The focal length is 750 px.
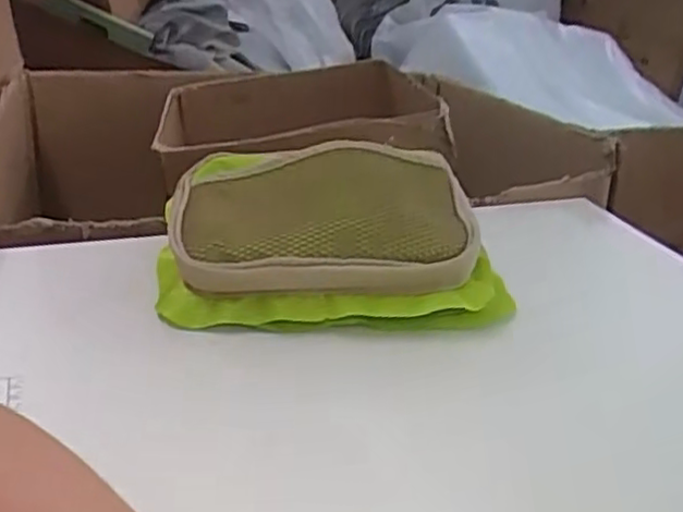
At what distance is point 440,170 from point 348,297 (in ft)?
0.424

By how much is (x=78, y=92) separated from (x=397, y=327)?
2.254 feet

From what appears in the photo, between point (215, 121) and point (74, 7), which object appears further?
point (74, 7)

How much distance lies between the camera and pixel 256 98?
101.2 cm

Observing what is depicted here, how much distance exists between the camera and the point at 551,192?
723 mm

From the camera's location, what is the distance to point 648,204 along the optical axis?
1.412 m

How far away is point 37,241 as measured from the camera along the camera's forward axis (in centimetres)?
56.6

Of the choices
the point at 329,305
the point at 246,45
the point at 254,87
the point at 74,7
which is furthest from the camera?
the point at 246,45

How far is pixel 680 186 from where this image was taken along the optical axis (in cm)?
138.7

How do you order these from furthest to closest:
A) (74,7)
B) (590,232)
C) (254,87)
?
1. (74,7)
2. (254,87)
3. (590,232)

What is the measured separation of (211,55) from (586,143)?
4.663 ft

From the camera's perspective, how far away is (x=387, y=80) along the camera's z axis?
103.1 centimetres

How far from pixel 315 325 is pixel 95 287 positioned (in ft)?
0.630

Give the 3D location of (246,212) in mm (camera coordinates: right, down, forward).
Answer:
(-70, -32, 550)

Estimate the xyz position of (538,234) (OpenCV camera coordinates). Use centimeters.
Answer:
(17.6, -1.9, 67.0)

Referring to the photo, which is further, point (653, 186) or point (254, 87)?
point (653, 186)

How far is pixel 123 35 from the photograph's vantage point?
5.561ft

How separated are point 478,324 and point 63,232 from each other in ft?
1.038

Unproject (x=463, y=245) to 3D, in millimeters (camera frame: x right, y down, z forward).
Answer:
(79, -7, 484)

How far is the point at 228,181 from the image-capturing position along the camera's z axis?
0.536 meters

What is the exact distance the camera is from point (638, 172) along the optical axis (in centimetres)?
137.8

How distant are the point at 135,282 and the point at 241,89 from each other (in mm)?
505
